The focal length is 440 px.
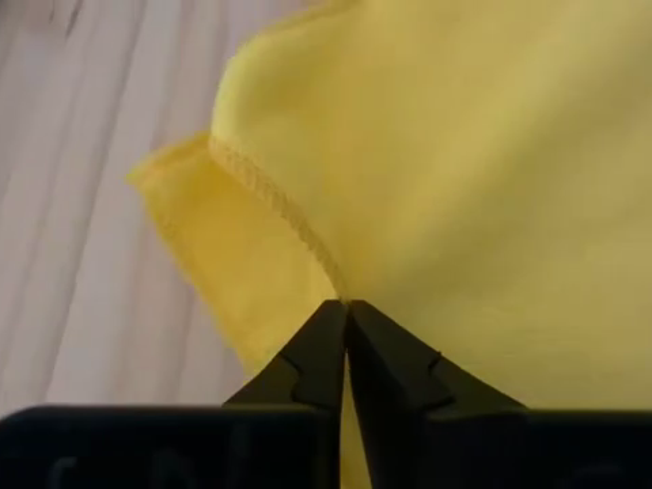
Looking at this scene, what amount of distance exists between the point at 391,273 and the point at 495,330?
0.03 meters

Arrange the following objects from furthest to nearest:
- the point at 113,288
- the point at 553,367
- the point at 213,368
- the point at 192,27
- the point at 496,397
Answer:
1. the point at 192,27
2. the point at 113,288
3. the point at 213,368
4. the point at 553,367
5. the point at 496,397

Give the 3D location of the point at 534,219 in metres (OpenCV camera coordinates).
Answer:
(0.054, -0.007, 0.116)

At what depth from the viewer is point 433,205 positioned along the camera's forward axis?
0.408 ft

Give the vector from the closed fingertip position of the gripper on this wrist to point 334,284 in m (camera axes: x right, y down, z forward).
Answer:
(-0.004, -0.009, 0.013)

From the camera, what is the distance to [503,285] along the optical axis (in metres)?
0.11

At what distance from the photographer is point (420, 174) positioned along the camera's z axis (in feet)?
0.43

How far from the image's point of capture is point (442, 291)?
117 mm

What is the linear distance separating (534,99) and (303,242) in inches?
3.02

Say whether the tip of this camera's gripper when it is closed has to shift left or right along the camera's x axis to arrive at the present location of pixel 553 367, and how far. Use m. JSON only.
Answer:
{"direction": "right", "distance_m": 0.047}

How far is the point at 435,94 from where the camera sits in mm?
138

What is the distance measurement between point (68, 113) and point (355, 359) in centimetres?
18.7

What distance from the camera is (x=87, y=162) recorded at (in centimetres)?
18.4

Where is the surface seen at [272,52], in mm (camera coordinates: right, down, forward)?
(-18, -66, 150)

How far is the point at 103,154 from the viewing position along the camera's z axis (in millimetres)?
182

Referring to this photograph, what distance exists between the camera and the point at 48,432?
33 millimetres

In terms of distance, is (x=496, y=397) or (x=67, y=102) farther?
(x=67, y=102)

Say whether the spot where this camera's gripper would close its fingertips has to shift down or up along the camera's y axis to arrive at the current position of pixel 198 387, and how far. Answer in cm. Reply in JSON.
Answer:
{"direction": "down", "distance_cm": 2.3}

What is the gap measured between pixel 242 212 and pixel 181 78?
3.08 inches

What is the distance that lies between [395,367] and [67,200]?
6.54 inches

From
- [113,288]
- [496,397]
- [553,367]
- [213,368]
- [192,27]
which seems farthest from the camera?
[192,27]

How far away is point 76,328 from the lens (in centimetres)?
15.4

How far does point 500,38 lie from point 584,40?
0.02 metres

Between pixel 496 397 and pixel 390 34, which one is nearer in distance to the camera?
pixel 496 397

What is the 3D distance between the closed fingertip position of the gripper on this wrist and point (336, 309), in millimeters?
13

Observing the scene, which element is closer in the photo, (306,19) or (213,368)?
(213,368)

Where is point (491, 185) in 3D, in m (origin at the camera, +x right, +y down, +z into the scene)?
(0.045, -0.016, 0.121)
